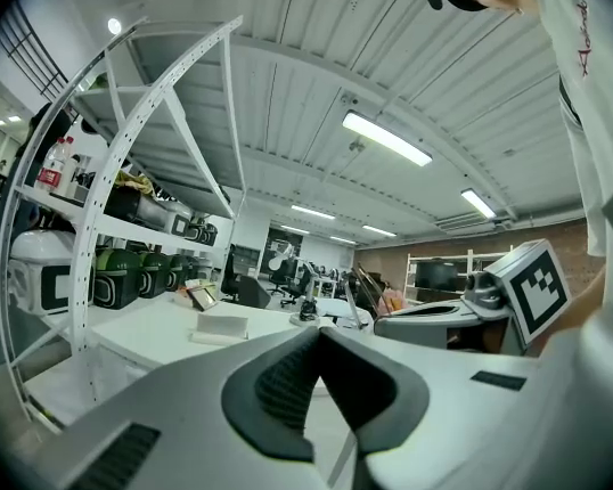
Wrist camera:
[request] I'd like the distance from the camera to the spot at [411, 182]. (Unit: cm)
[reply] ~276.1 centimetres
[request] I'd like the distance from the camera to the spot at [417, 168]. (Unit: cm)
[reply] ~232.5 centimetres
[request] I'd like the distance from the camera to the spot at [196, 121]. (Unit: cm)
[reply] ~95.8 centimetres
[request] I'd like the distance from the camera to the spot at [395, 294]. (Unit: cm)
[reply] ~338.9 centimetres
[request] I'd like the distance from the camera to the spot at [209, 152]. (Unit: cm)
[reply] ~135.0 centimetres
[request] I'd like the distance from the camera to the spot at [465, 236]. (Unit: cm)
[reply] ~345.3 centimetres
